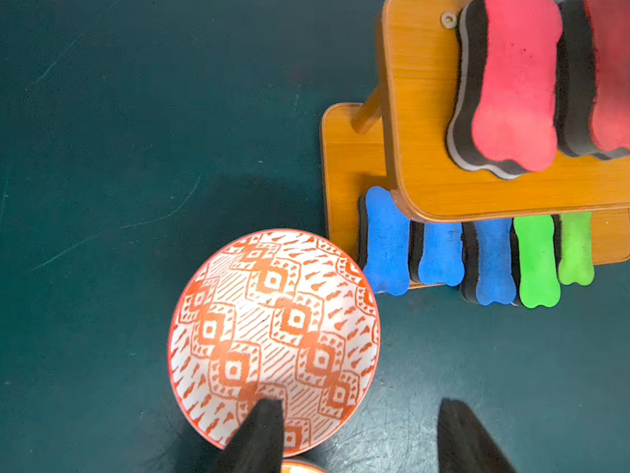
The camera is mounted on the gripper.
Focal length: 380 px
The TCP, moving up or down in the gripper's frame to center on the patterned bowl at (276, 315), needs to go 3.3 inches down.
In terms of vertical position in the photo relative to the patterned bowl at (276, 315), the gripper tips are further down.
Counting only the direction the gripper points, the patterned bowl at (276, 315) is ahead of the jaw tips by 5.2 inches.
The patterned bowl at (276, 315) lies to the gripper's left.
